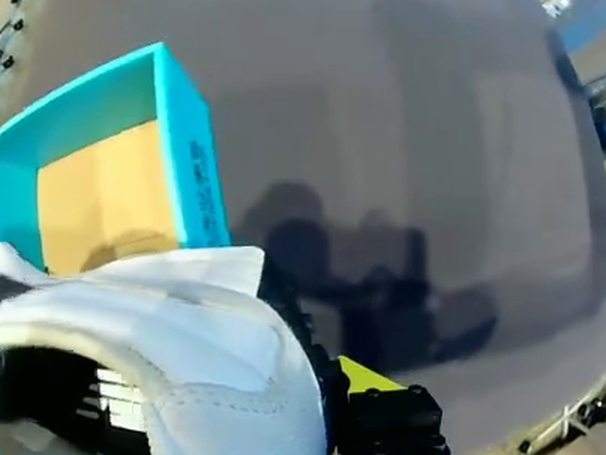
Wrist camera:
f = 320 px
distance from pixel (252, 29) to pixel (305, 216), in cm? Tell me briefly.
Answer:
Just about 26 cm.
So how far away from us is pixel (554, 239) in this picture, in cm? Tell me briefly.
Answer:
Roughly 36 cm from the viewpoint.
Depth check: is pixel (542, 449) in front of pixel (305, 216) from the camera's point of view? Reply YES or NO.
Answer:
NO
